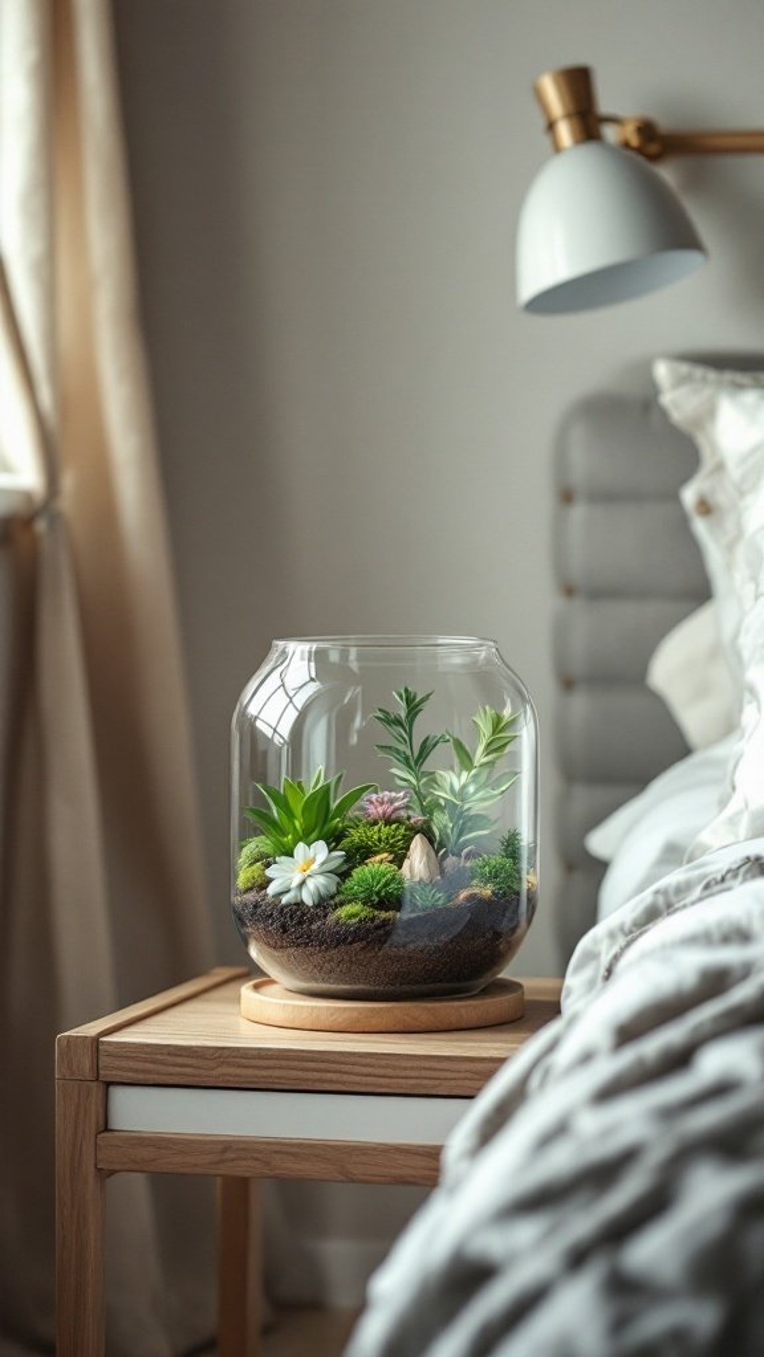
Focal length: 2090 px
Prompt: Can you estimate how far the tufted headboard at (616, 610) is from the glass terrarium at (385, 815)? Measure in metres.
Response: 0.68

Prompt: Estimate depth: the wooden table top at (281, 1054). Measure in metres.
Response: 1.47

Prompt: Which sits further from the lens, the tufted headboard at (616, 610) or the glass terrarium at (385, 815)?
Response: tufted headboard

